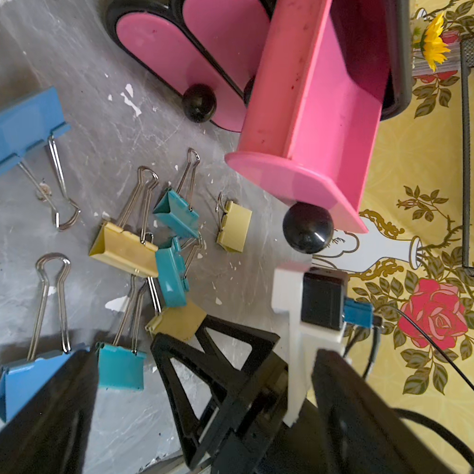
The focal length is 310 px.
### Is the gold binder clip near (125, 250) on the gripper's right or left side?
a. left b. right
a.

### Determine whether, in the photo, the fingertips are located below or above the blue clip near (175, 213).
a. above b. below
b.

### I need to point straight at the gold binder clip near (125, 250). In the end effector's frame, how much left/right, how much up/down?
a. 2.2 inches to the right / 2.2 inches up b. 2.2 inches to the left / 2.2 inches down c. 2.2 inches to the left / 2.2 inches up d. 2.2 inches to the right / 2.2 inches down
b.

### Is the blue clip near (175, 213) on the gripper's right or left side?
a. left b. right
a.

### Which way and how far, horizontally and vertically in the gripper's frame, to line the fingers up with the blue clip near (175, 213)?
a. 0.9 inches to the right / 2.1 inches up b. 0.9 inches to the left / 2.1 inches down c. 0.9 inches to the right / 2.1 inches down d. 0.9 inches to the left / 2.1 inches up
b.

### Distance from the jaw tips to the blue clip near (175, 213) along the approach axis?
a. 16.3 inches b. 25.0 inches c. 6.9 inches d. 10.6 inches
c.

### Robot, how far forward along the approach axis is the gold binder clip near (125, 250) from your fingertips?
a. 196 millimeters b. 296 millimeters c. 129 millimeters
c.

